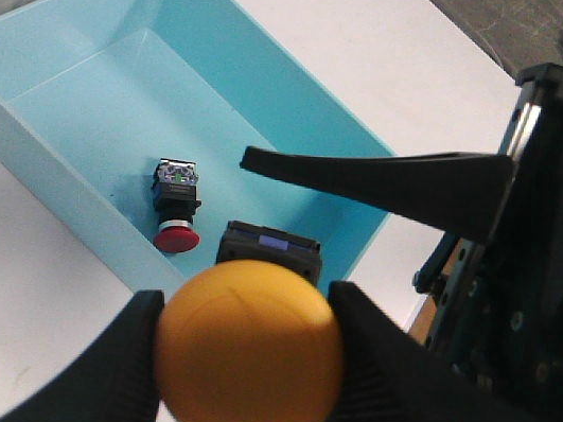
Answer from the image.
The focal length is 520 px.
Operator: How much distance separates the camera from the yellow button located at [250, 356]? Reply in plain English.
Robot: The distance between the lens and the yellow button located at [250, 356] is 9.8 cm.
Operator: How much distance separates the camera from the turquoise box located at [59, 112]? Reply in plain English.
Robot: The distance between the lens and the turquoise box located at [59, 112] is 46.0 cm.
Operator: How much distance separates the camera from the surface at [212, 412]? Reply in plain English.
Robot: The distance between the lens and the surface at [212, 412] is 9.8 cm.
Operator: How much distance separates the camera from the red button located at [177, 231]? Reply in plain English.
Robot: The distance between the lens and the red button located at [177, 231] is 42.9 cm.
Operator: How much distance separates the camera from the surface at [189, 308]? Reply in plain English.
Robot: The distance between the lens and the surface at [189, 308] is 10.0 cm.
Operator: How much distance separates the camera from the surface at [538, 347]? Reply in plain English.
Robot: The distance between the lens and the surface at [538, 347] is 14.0 cm.
